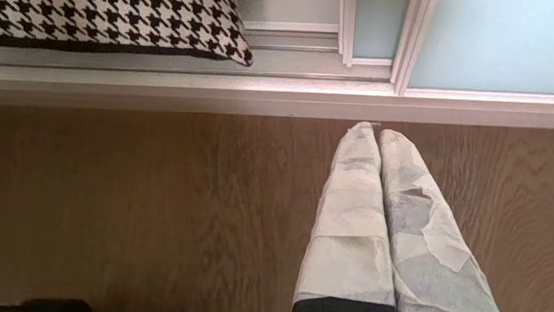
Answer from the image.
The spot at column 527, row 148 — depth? 25in.
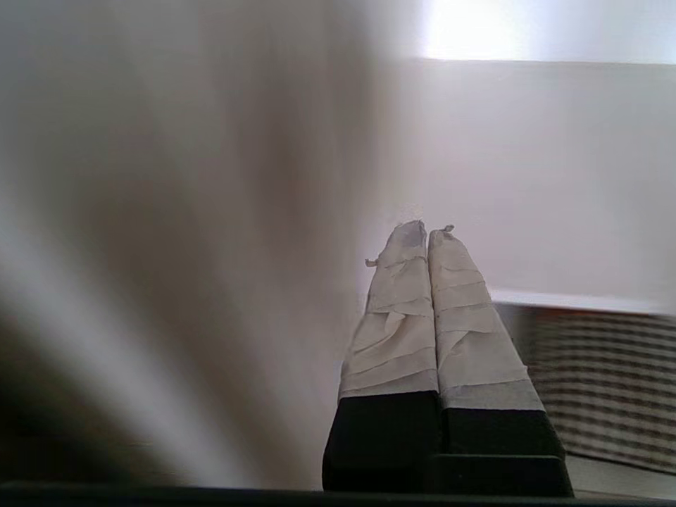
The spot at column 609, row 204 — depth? 17in.
